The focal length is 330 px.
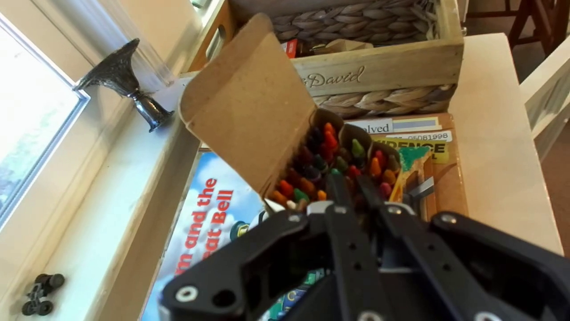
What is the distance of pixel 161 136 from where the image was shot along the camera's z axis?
0.407 metres

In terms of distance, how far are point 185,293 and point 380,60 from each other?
28.6 centimetres

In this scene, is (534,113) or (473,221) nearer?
(473,221)

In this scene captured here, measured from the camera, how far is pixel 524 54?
164.0cm

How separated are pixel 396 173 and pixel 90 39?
0.391 m

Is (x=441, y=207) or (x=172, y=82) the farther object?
(x=172, y=82)

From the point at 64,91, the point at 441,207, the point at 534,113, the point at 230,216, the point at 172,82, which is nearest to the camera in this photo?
the point at 441,207

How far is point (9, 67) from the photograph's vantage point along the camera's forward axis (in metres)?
0.336

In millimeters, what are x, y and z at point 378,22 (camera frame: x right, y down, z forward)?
(130, -199, 469)

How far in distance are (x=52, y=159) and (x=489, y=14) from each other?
6.923 ft

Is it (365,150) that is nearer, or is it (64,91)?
(365,150)

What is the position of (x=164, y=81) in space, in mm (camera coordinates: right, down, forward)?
(-174, -113, 461)

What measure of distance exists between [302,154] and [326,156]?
15 millimetres

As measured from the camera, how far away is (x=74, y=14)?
37.0cm

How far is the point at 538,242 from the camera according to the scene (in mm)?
298

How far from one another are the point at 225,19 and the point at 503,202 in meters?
0.420

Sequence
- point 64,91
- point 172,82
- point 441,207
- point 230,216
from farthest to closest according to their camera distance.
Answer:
point 172,82 → point 64,91 → point 230,216 → point 441,207

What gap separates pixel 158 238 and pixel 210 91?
292 millimetres

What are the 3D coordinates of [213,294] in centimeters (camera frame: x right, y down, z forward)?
(-1.9, 3.4, 8.4)

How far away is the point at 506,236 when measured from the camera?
11.0 cm

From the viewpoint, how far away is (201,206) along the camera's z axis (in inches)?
13.73

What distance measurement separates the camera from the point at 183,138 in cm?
41.8

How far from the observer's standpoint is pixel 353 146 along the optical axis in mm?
208
